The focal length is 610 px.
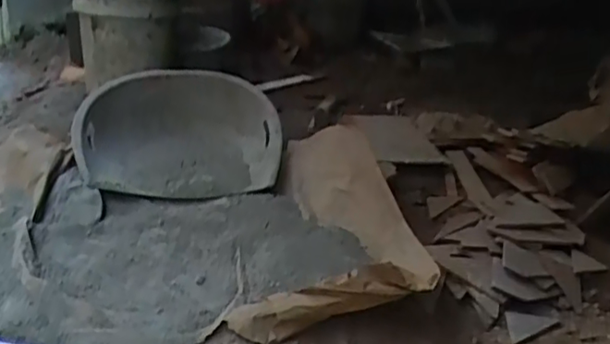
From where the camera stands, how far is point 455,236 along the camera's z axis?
112.1 centimetres

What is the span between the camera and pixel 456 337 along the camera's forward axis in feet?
2.93

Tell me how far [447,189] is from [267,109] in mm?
440

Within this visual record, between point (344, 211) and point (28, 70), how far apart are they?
70.85 inches

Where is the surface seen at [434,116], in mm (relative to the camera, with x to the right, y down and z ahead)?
(380, -164, 1772)

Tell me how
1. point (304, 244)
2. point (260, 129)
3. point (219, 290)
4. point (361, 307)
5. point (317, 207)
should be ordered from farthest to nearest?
point (260, 129), point (317, 207), point (304, 244), point (219, 290), point (361, 307)

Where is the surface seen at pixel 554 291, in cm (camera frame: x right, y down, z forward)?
(40.1, 19.3, 97.5)

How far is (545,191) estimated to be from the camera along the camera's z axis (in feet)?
4.00

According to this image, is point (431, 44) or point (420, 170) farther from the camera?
point (431, 44)

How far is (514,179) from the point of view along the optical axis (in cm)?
126.6

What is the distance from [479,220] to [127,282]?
64.9cm

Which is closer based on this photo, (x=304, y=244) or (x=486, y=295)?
(x=486, y=295)

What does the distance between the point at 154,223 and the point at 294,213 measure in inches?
10.45

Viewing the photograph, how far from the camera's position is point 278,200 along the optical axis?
4.014 ft

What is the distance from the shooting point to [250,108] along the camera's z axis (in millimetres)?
1405

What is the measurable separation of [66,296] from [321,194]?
0.53m

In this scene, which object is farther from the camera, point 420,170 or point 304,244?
point 420,170

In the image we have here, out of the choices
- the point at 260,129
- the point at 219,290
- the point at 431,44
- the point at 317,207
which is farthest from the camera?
the point at 431,44

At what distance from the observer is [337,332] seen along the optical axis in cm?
86.5

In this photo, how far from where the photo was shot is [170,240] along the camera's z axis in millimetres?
1073

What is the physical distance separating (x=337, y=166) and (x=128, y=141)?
482 mm

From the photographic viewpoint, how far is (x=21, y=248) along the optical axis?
968mm

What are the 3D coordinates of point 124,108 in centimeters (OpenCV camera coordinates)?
(-41.3, -14.5, 138.4)
